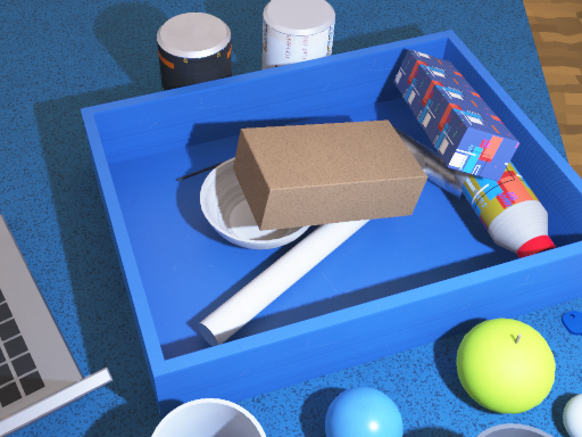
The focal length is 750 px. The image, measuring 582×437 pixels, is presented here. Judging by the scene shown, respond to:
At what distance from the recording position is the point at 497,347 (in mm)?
575

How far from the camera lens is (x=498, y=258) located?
708 millimetres

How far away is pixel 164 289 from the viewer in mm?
667

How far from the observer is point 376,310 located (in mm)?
578

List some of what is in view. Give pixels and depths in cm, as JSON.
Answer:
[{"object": "box", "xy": [455, 116], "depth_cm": 64.4}]

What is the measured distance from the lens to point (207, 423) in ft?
1.787

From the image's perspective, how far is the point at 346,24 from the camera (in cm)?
94.1

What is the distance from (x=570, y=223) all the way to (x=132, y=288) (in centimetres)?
39.0

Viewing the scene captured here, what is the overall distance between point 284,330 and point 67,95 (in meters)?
0.430

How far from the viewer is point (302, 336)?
0.565 meters

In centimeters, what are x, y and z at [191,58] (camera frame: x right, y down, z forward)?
(-9.6, -15.4, 71.9)

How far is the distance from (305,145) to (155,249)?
170 millimetres

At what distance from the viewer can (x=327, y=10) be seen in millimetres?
769

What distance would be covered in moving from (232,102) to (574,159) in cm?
117.1

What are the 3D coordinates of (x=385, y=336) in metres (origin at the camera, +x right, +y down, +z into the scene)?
(0.075, 0.093, 0.612)
